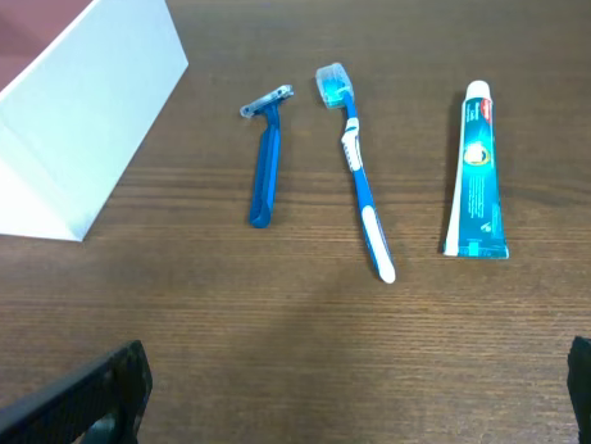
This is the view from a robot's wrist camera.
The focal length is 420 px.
Input: Which side of the gripper, from the camera's view, would a correct description put the teal-and-white toothpaste tube on, left or right?
1: left
2: right
Output: 2
Input: From the camera's perspective, should a hand pushing the teal-and-white toothpaste tube sideways toward the gripper start on its left or right side?
1: right
2: left
Output: 1
